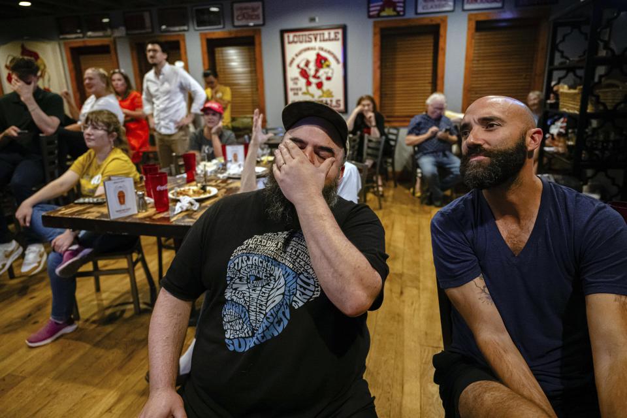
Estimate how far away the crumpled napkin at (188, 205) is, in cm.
212.1
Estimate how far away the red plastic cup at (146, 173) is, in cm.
219.9
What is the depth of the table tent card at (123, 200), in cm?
199.7
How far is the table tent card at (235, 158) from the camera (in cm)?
322.1
